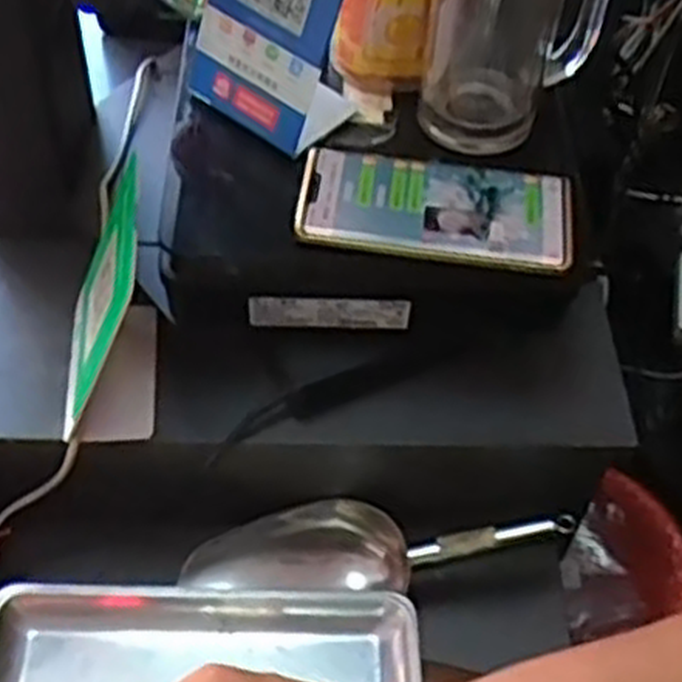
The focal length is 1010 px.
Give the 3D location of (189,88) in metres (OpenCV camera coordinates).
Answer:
(-0.105, -0.174, 0.686)

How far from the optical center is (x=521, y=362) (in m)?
0.682

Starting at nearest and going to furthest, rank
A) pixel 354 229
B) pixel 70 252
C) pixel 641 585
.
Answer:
1. pixel 354 229
2. pixel 70 252
3. pixel 641 585

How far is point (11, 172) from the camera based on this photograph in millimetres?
698

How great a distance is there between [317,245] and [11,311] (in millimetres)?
270

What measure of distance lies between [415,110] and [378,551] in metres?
0.320

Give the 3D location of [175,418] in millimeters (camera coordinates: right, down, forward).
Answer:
(-115, 54, 694)

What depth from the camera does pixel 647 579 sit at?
4.826ft

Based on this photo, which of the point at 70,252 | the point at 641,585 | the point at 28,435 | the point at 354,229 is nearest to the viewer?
the point at 354,229

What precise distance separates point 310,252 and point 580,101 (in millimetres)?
623

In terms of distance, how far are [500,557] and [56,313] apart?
36.9cm

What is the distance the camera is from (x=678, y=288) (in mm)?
1347

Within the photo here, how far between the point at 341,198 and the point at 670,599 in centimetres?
105.5

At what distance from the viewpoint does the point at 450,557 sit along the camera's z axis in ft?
2.380

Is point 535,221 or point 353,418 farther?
point 353,418

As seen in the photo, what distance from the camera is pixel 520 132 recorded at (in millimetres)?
681

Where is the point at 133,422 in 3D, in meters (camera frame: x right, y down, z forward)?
(-0.139, 0.055, 0.670)

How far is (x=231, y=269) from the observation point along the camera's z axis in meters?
0.610

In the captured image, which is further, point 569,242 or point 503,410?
point 503,410

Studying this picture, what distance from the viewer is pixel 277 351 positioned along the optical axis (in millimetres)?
681

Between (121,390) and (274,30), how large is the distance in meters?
0.255

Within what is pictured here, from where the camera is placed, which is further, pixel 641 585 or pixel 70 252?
pixel 641 585

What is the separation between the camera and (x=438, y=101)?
0.678m
